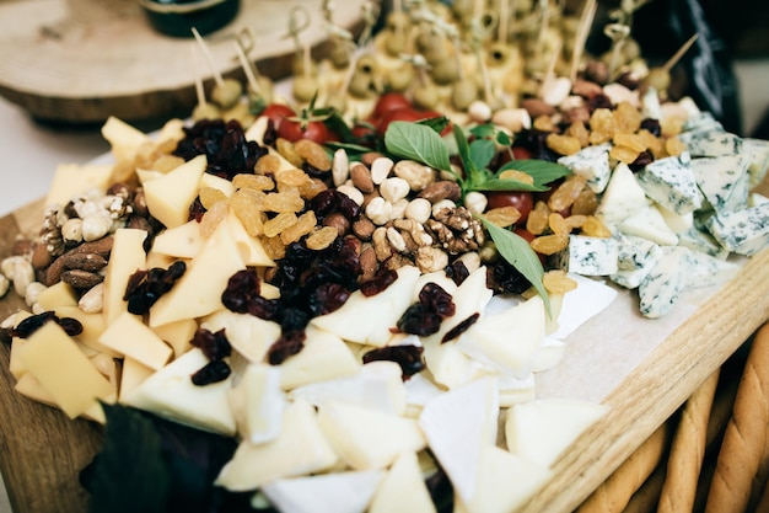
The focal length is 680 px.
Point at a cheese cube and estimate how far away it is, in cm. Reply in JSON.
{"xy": [64, 370], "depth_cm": 25.9}
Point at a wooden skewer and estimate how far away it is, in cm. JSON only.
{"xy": [209, 57], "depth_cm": 36.3}
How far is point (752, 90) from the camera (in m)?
0.520
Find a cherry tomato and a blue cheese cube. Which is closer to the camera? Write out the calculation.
Cherry tomato: pixel (302, 131), depth ≈ 34.9 cm
Blue cheese cube: pixel (665, 282), depth ≈ 30.6 cm
Depths: 30.6 < 34.9
Closer to the camera: blue cheese cube
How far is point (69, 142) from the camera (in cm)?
45.5
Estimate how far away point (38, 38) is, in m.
0.453
